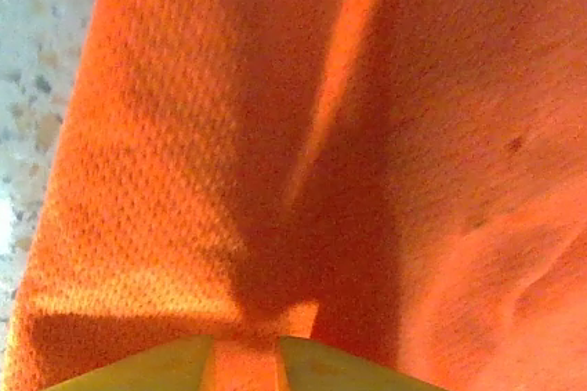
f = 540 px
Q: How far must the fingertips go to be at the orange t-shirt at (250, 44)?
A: 5.4 cm.
